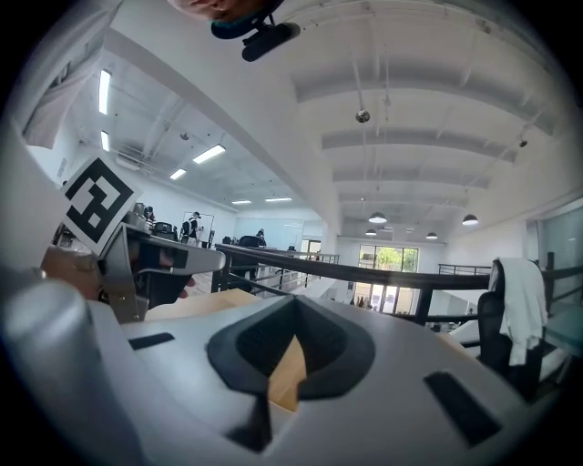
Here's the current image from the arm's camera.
Q1. What's the camera depth reading for point [216, 136]? (Unit: feet)
A1. roughly 9.7 ft

Q2. Which is nearer to us in this shot, point [396, 133] or point [377, 147]?
A2. point [396, 133]

Q3. Can you tell me which is farther away, point [209, 223] or point [209, 137]?
A3. point [209, 223]

Q4. Along the viewing direction, how far away is point [254, 166]? (Unit: feet)
A4. roughly 14.0 ft

Q5. what depth is point [193, 194] at
(Unit: feet)
A5. roughly 16.2 ft

Q6. Point [254, 166] is how far from point [396, 133]? (Unit: feet)
A6. roughly 13.6 ft

